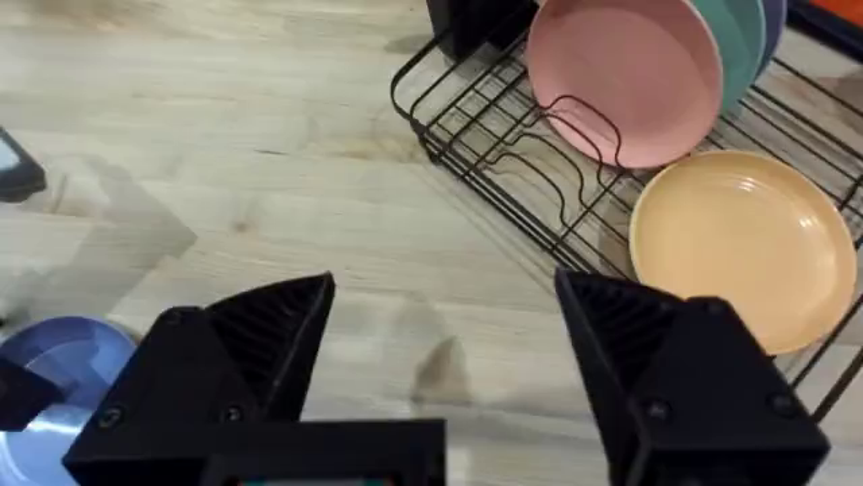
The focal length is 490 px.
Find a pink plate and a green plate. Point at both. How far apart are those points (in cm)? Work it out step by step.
Pink plate: pixel (622, 53), depth: about 41.5 cm
Green plate: pixel (730, 22), depth: about 36.8 cm
Difference across the image: about 6.3 cm
Depth difference = 41.5 - 36.8 = 4.7 cm
Total distance = sqrt(difference across the image^2 + depth difference^2) = sqrt(6.3^2 + 4.7^2) = 7.9 cm
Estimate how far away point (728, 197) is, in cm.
43.9
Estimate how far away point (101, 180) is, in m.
0.515
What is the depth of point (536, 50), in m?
0.457
